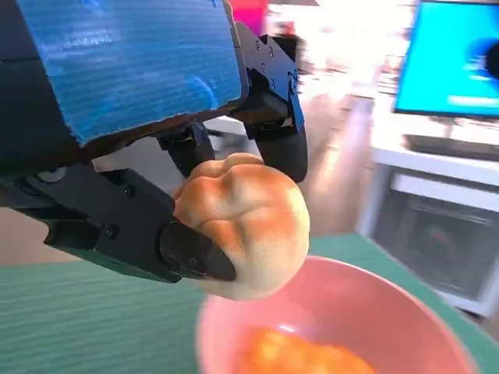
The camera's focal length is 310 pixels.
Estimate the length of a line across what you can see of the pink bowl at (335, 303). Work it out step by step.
Actual size ≈ 19.7 cm
Edge pixels: (199, 315), (435, 315)
Apparent size = 435 - 199 = 236 px
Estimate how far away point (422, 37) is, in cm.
94.1
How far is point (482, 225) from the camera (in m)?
1.123
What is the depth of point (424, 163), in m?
0.957
